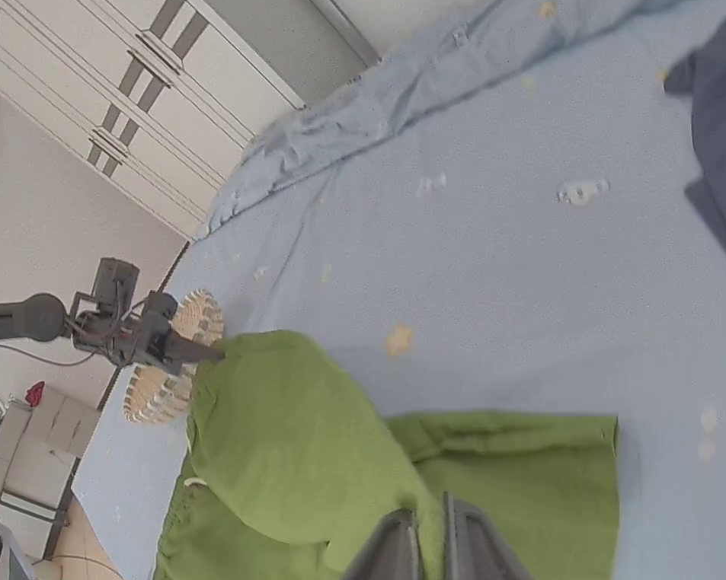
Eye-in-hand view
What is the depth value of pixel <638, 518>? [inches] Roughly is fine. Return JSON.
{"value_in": 7}
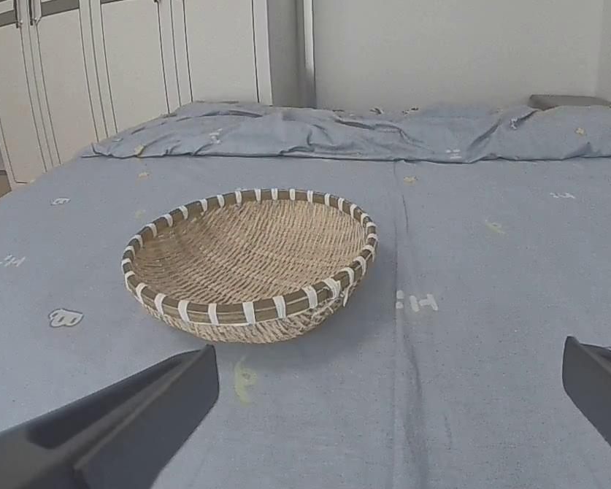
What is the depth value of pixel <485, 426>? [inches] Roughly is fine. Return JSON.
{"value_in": 11}
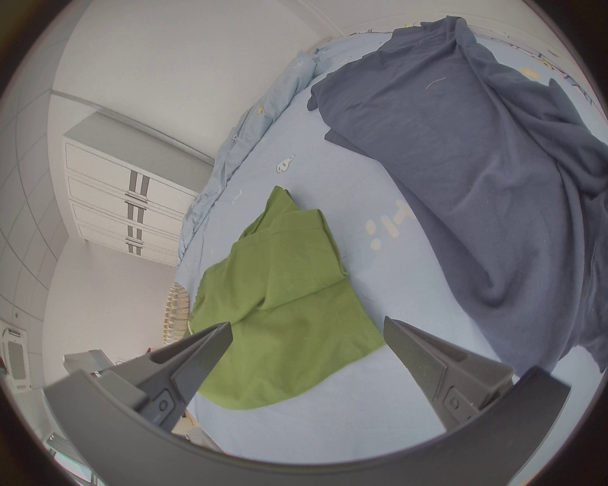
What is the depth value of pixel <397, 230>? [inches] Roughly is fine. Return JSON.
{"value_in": 5}
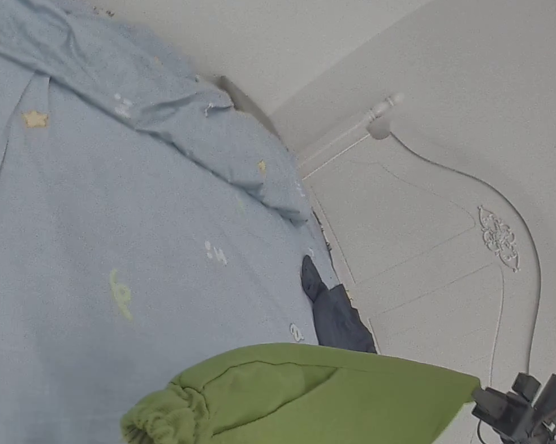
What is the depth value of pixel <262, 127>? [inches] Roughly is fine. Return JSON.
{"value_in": 37}
